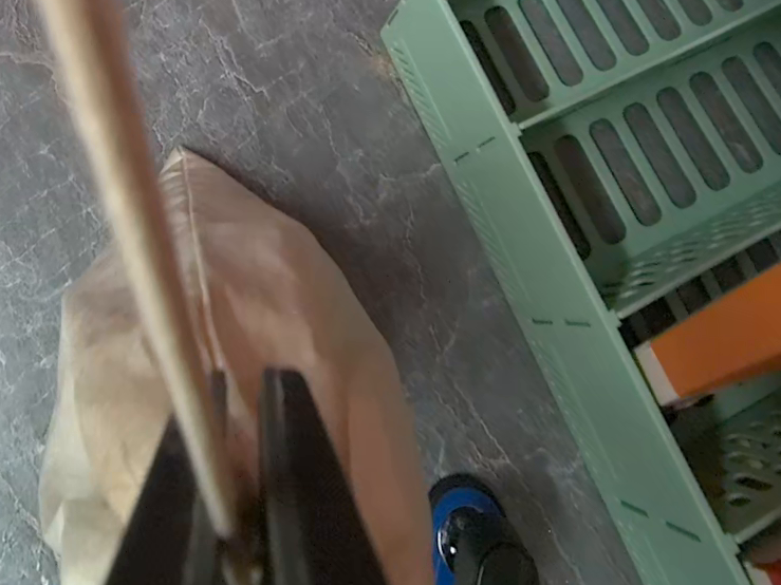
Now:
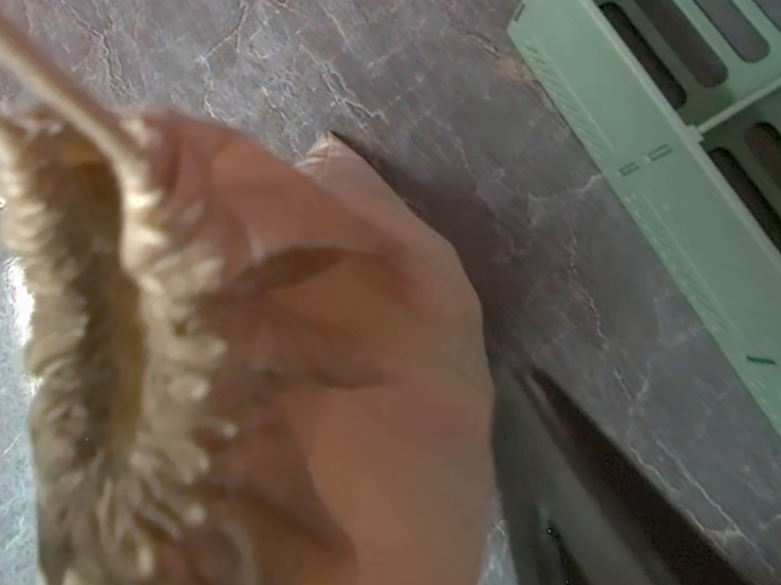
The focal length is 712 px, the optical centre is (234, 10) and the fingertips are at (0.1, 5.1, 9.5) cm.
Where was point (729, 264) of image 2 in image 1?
[529, 241]
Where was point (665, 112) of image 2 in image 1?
[496, 111]
